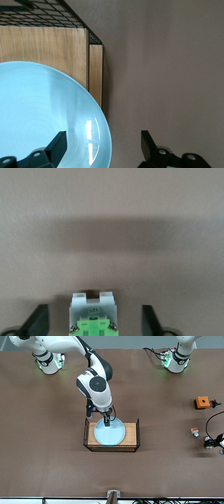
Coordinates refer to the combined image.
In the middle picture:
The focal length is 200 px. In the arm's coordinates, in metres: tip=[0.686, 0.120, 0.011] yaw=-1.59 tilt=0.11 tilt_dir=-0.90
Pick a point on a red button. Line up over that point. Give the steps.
Red button: pixel (94, 332)
Going straight down, the gripper lands at: (94, 320)
Error right in the picture ≈ -0.001 m
Error up in the picture ≈ -0.005 m
Picture right, in the arm's axes = (cos(yaw), sin(yaw)) = (cos(-1.59), sin(-1.59)) = (-0.019, -1.000)
Picture up, in the arm's axes = (-sin(yaw), cos(yaw)) = (1.000, -0.019)
Move = error right × picture right + error up × picture up = -0.001 × (-0.019, -1.000) + (-0.005) × (1.000, -0.019) = (-0.005, 0.001) m
Goal = tip + move = (0.686, 0.120) + (-0.005, 0.001) = (0.681, 0.121) m
Distance to move = √((-0.005)² + 0.001²) = 0.005 m
Lined up already (within 0.02 m)? 0.005 < 0.02, so yes
